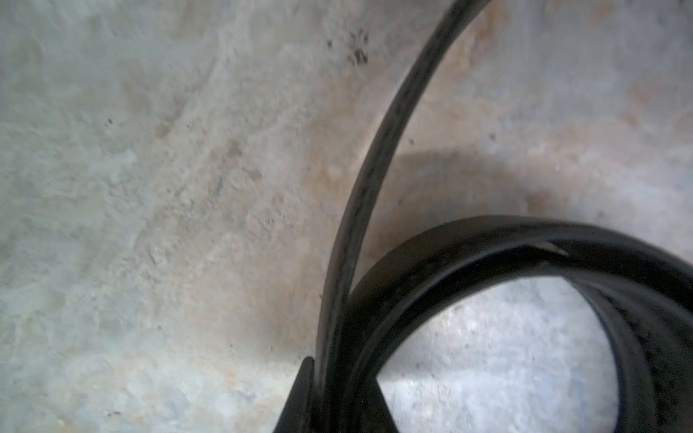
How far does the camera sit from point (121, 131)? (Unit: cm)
It's roughly 10.9 centimetres from the lens.

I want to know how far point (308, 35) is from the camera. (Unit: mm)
Approximately 92 millimetres.

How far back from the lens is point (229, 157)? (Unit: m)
About 0.104 metres.

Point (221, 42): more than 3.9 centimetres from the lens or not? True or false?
true

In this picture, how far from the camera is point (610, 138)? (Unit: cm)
8.2 centimetres, roughly.

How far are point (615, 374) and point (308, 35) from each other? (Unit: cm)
It comes to 17.0 centimetres.

